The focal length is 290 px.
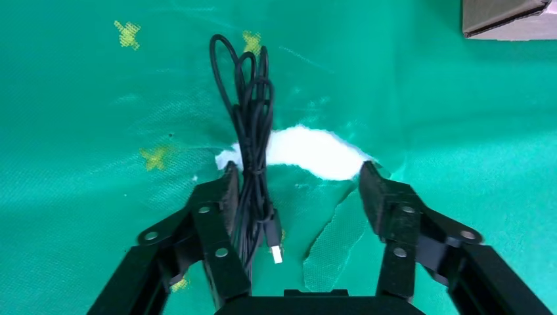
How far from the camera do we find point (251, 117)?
163 millimetres

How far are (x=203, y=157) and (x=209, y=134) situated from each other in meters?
0.014

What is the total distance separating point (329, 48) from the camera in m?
0.181

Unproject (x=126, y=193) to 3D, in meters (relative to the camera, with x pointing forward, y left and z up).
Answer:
(0.160, 0.086, -0.018)

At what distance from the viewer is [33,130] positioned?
14.7 cm

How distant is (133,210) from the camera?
161 mm

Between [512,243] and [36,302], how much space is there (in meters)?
0.327

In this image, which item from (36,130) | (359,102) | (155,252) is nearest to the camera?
(155,252)

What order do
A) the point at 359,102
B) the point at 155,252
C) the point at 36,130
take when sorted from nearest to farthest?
the point at 155,252, the point at 36,130, the point at 359,102

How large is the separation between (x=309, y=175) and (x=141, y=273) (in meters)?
0.120

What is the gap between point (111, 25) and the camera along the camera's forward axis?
151 mm

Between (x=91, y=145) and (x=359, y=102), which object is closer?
(x=91, y=145)

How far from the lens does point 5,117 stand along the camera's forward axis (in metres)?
0.143

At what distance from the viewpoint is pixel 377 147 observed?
0.636ft

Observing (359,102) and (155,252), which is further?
(359,102)

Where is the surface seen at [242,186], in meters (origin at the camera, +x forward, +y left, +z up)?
(0.170, 0.022, -0.015)

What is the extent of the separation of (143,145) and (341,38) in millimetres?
136

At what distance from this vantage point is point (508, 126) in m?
0.216

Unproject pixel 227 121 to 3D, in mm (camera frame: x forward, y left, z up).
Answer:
(169, 31, 23)

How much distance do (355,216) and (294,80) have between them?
9.9 centimetres

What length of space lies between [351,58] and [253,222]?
0.120 m

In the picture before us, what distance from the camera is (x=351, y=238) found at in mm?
195
